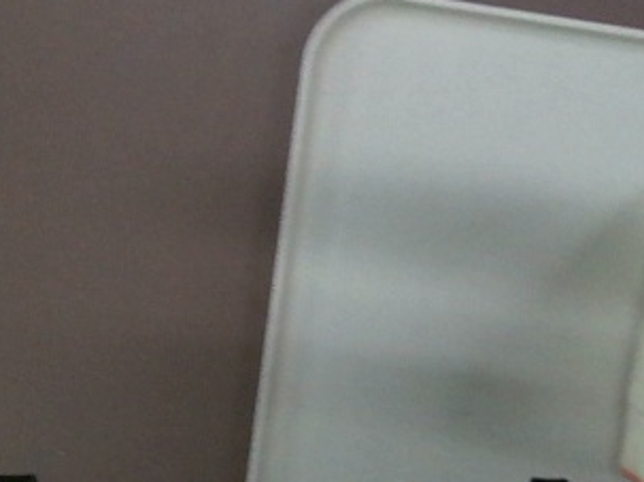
Need depth of the tray at (x=472, y=298) from the camera. (in inches)
Answer: Roughly 14 inches.
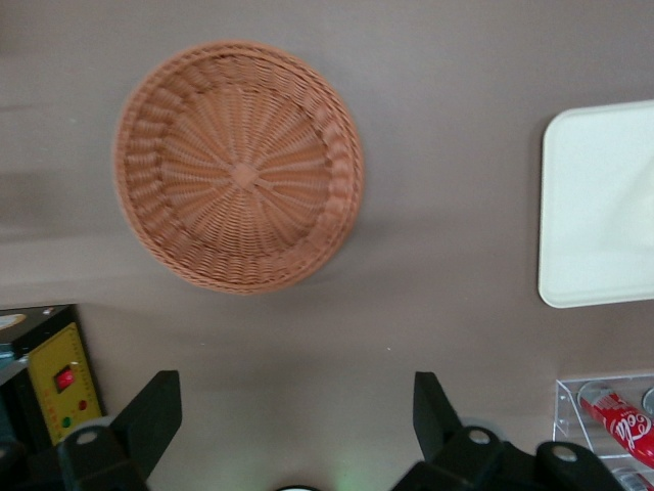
Need depth of the tray at (x=598, y=205) from the camera. (in inches)
Answer: Roughly 21 inches.
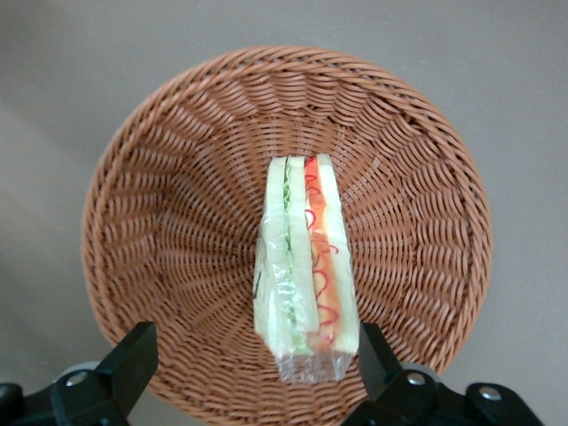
Need depth of the basket at (x=177, y=203) from the camera. (in inches)
Answer: Roughly 11 inches.
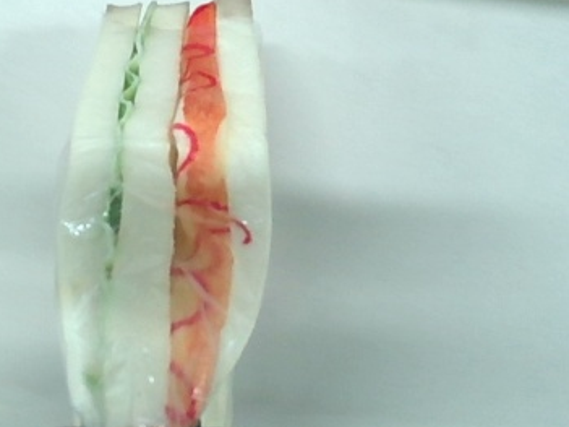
Need depth of the spot at pixel (x=21, y=273) from the camera. (in inches)
Answer: Roughly 10 inches.
